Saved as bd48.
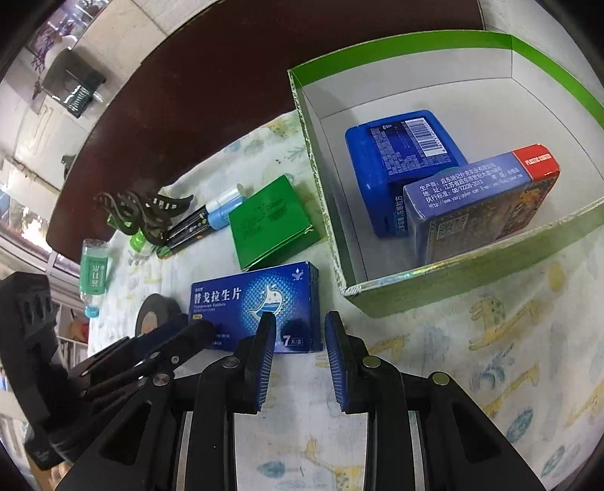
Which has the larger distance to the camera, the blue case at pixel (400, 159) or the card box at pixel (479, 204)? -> the blue case
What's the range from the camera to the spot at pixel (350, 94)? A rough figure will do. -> 19 cm
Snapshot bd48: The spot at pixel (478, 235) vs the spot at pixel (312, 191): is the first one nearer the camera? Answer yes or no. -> yes
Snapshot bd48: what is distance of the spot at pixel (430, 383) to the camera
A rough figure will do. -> 6 cm
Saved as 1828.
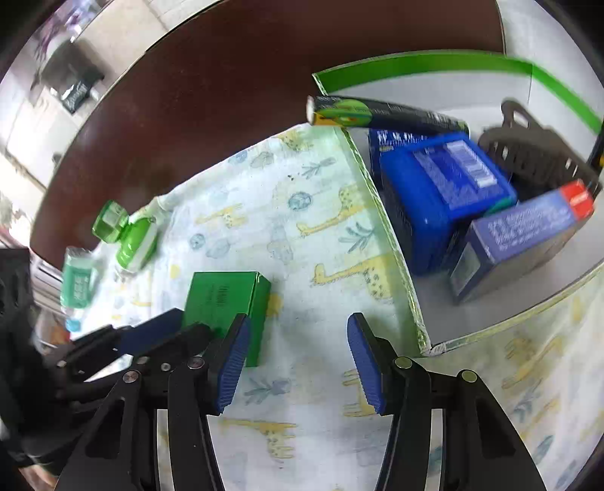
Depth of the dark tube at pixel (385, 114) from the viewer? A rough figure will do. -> 9 cm
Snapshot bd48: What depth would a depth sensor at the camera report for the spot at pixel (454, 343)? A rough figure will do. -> 10 cm
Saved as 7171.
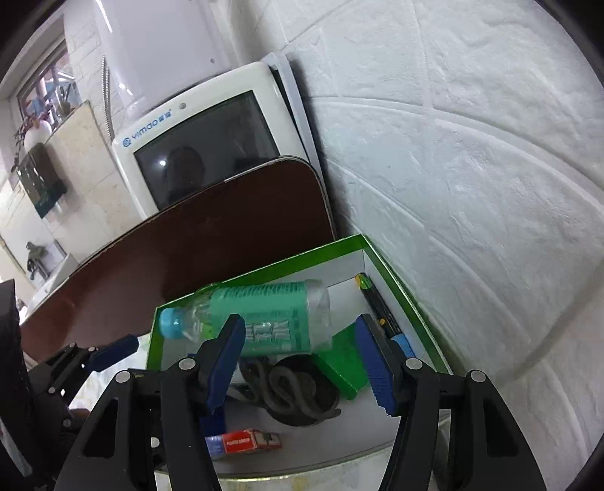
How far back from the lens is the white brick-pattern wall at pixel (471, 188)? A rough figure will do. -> 8 cm
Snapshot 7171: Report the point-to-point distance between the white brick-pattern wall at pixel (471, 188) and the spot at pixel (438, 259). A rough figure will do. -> 6 cm
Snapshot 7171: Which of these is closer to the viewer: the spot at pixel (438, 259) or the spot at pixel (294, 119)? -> the spot at pixel (438, 259)
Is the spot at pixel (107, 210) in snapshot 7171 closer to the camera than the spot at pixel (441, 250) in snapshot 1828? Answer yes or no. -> no
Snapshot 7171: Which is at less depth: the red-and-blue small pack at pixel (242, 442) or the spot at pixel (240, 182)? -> the red-and-blue small pack at pixel (242, 442)
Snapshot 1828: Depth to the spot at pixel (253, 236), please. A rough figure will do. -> 18 cm
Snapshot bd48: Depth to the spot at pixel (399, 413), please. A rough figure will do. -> 5 cm
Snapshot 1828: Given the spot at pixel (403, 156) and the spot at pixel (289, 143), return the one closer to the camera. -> the spot at pixel (403, 156)
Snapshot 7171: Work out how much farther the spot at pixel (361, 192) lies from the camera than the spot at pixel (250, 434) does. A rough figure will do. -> 8 cm
